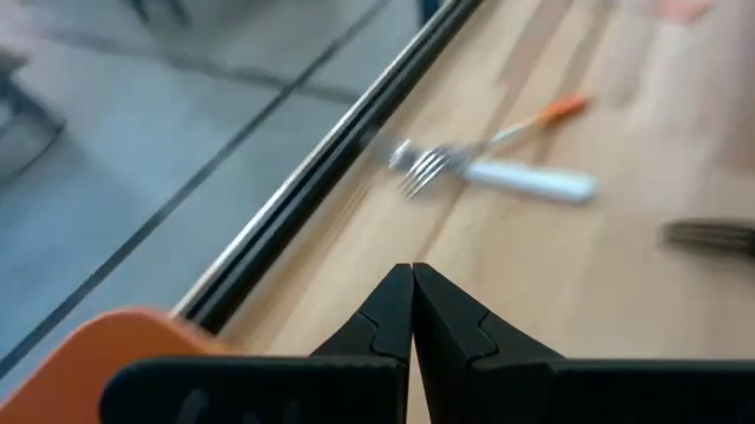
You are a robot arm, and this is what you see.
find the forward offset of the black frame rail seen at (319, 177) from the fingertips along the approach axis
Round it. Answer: 19 centimetres.
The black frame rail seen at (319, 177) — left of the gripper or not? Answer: yes
